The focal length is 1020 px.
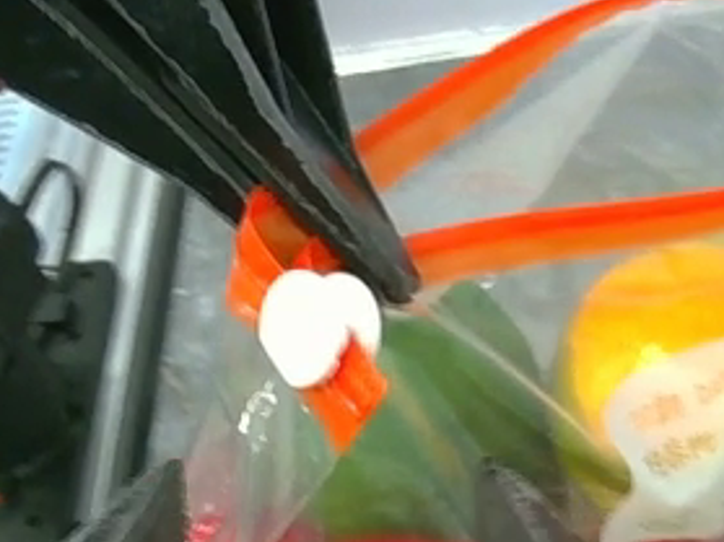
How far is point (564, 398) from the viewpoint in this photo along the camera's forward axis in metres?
0.218

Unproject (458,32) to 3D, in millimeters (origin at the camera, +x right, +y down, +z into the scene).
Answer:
(61, -150, 660)

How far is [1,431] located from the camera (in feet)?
1.387

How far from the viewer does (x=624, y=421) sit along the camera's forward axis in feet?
0.715

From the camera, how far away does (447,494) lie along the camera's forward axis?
0.218 m

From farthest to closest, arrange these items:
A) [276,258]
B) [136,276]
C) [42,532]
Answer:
[136,276]
[42,532]
[276,258]

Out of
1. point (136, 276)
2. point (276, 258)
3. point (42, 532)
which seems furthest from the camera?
point (136, 276)

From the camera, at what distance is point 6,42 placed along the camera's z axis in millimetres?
148

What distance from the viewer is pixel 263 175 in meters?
0.163

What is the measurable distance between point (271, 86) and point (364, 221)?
0.092 ft

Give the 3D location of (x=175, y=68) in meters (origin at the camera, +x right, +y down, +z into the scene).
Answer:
(-0.028, -0.030, 0.153)

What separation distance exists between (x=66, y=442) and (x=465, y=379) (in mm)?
297

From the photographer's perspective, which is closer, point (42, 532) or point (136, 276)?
point (42, 532)

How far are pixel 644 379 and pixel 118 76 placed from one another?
0.419 feet

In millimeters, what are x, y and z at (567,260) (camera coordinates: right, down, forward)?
(40, -2, 199)

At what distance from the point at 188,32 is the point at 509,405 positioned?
108mm

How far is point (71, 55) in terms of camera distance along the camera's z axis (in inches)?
5.92

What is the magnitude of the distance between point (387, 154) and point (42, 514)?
293mm

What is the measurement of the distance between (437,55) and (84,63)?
1.568 ft

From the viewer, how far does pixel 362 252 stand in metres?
0.171

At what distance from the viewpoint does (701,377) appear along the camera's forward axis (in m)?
0.220

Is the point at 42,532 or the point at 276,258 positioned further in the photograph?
the point at 42,532
